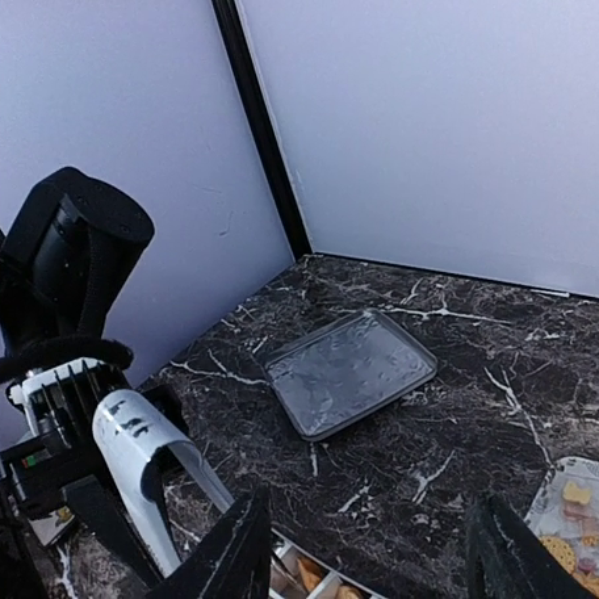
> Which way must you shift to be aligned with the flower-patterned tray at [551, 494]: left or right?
right
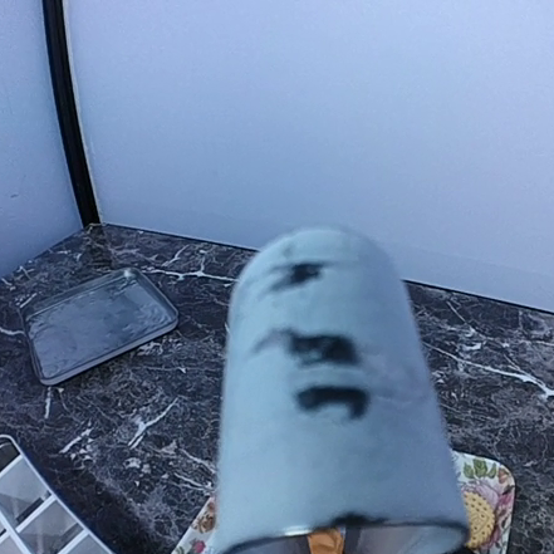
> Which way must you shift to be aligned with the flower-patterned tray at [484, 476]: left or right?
right
